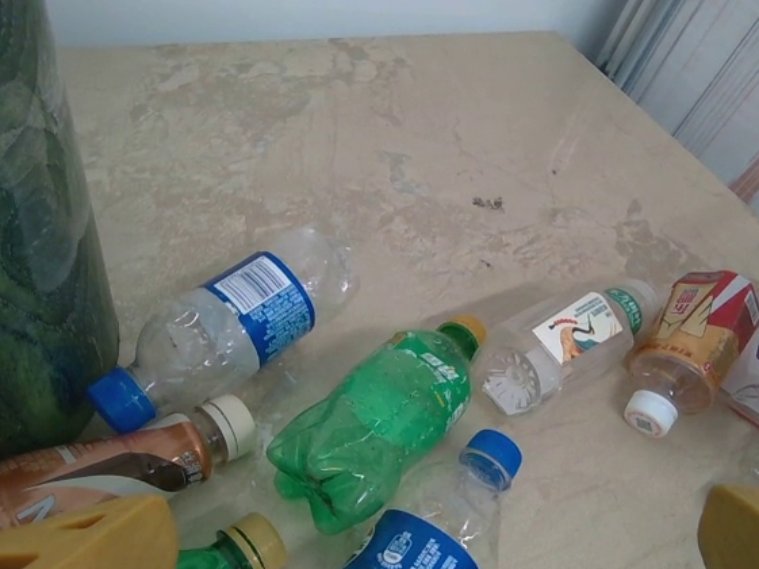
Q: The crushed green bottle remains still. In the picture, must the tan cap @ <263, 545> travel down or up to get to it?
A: up
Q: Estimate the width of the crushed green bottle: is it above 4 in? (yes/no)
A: No.
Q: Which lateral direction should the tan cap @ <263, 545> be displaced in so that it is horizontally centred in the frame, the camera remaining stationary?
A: right
